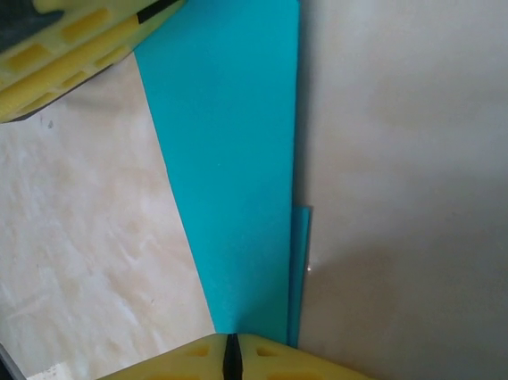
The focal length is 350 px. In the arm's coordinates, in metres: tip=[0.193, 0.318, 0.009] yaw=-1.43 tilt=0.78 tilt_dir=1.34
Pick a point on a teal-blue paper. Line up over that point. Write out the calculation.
Teal-blue paper: at (219, 66)
Going straight down, the gripper lands at: (241, 346)
Gap right in the picture ~ -0.003 m
Gap up in the picture ~ 0.071 m
Picture right, in the arm's axes = (cos(yaw), sin(yaw)) = (cos(-1.43), sin(-1.43)) = (0.140, -0.990)
Picture up, in the arm's axes = (-sin(yaw), cos(yaw)) = (0.990, 0.140)
Move = gap right * picture right + gap up * picture up = -0.003 * (0.140, -0.990) + 0.071 * (0.990, 0.140) = (0.070, 0.013) m
New position = tip + move = (0.193, 0.318) + (0.070, 0.013) = (0.263, 0.331) m
Length of the move = sqrt(0.070**2 + 0.013**2) = 0.071 m
Lined up already (within 0.02 m)? 0.071 >= 0.02, so no
